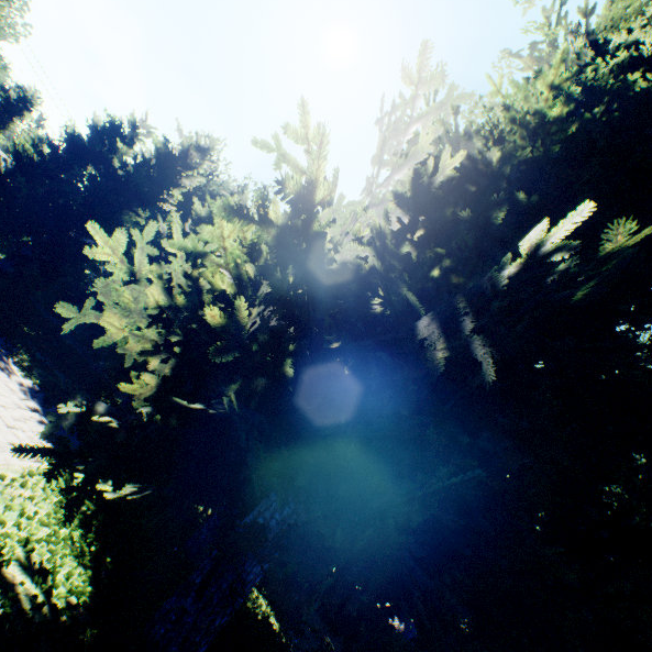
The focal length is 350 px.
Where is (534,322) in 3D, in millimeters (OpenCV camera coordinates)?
(4369, -78, 7288)

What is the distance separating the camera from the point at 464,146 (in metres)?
6.90

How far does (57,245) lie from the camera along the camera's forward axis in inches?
748

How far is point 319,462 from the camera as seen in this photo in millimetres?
4629

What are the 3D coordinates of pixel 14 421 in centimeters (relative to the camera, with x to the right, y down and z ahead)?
(-651, 199, 752)

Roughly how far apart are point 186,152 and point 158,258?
8170 mm

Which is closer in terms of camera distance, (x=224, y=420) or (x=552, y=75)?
(x=224, y=420)

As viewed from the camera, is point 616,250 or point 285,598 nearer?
point 616,250

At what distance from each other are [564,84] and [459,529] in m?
8.48

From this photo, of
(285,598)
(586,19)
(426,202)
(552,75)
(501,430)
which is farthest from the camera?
(586,19)

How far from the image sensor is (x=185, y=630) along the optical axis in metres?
5.53

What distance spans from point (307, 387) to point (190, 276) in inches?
111

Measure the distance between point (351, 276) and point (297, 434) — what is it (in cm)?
225

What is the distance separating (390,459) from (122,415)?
372 centimetres

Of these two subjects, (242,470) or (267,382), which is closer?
(267,382)

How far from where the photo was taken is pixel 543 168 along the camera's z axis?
6785mm

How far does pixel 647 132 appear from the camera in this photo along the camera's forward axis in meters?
7.77

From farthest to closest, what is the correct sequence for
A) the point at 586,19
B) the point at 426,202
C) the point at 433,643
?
the point at 586,19 > the point at 426,202 > the point at 433,643

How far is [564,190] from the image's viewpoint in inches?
260

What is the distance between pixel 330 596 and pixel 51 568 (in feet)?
12.9

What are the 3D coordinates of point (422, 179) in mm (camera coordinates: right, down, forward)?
(1623, -2455, 5808)

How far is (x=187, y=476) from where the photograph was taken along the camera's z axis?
4.90 meters

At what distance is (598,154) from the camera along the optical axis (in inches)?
265
